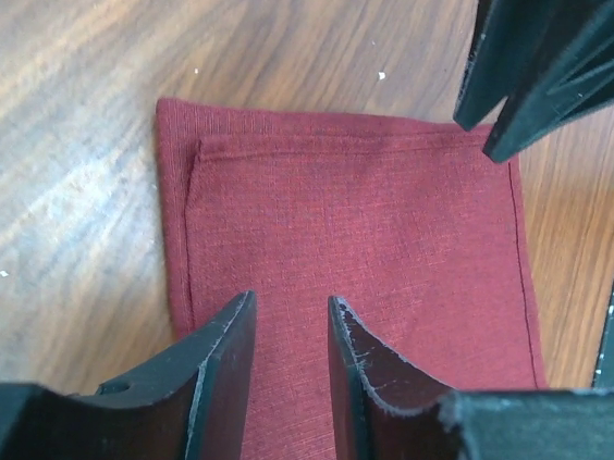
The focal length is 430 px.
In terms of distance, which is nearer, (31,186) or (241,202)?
(31,186)

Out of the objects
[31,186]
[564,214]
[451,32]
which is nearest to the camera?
[31,186]

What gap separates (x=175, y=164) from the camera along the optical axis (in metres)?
0.198

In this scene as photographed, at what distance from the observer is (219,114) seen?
0.690ft

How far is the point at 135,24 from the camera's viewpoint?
0.197 meters

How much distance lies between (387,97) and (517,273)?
159mm

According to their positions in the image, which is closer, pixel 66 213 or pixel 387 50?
pixel 66 213

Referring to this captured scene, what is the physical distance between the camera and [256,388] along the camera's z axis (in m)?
0.201

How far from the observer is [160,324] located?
186mm

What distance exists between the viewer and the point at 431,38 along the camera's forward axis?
29.3 cm

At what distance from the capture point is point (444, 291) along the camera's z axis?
266 mm

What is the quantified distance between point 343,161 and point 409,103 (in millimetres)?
73

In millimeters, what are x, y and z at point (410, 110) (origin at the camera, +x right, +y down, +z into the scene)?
(68, -78, 275)

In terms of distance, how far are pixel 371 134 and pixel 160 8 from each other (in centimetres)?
12.8

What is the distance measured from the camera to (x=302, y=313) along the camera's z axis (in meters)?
0.217

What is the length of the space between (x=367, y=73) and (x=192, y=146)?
12.2 centimetres

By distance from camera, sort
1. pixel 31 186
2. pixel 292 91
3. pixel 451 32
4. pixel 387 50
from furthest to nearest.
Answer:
pixel 451 32 → pixel 387 50 → pixel 292 91 → pixel 31 186

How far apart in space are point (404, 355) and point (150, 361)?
18.7 centimetres

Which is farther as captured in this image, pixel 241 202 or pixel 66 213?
pixel 241 202

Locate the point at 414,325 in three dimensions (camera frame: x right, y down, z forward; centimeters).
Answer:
(6.4, 5.7, 25.1)

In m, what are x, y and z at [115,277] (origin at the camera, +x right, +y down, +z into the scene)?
(-0.081, 0.020, 0.180)

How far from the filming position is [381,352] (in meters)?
0.093

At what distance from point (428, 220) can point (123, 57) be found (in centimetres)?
19.0
